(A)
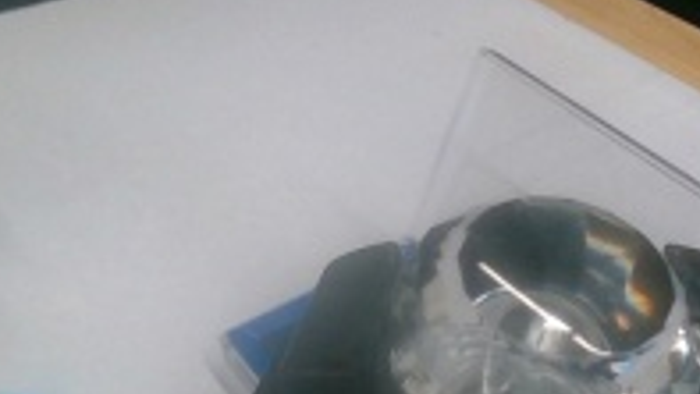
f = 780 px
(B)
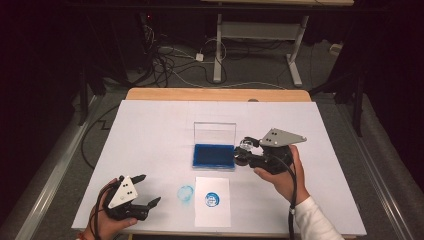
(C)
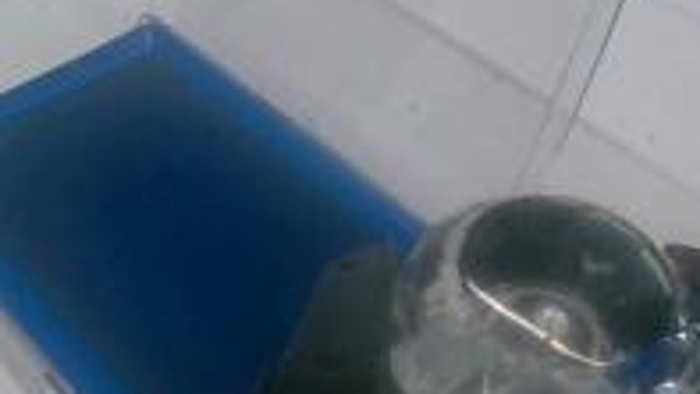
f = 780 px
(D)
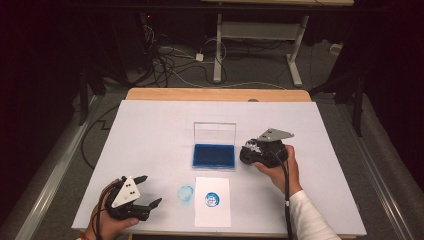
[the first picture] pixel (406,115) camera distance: 416 millimeters
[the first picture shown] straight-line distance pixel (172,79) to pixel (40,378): 200 millimeters
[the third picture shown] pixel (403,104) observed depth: 244 millimeters
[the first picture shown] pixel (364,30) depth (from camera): 488 millimeters
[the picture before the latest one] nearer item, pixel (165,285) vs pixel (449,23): pixel (165,285)
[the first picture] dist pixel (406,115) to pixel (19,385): 224 millimeters
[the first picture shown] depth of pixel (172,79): 445 millimeters
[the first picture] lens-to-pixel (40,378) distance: 291 millimeters
